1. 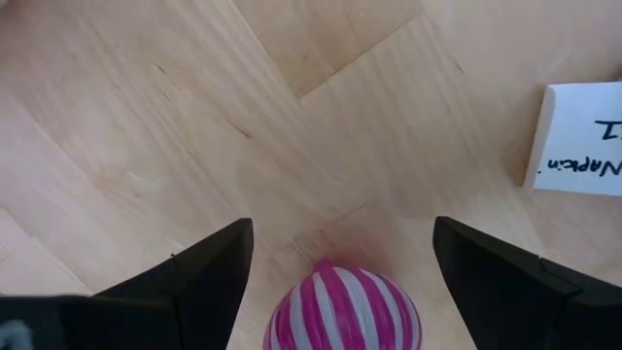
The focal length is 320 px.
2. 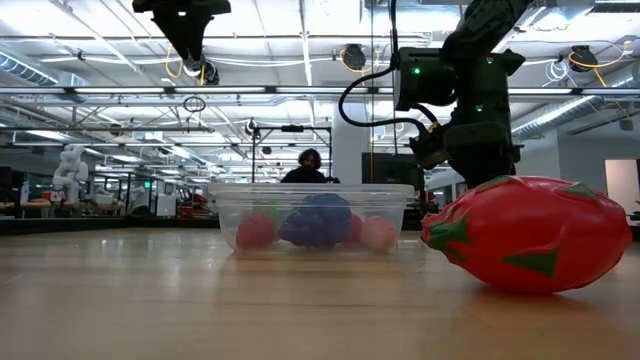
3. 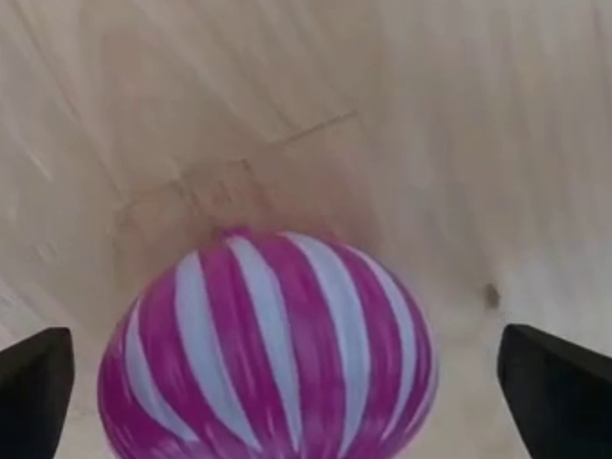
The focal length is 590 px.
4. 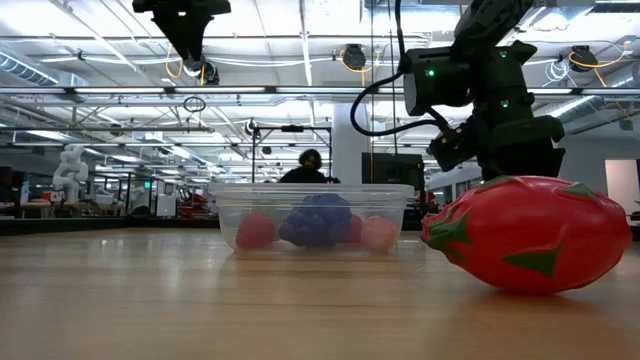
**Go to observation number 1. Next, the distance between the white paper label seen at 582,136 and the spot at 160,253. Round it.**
17 centimetres

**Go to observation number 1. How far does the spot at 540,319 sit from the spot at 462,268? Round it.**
3 centimetres

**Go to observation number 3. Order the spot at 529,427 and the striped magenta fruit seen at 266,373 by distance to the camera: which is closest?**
the striped magenta fruit seen at 266,373

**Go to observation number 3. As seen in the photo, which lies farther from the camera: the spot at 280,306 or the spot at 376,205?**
the spot at 376,205

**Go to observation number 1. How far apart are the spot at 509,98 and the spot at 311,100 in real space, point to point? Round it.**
7 centimetres

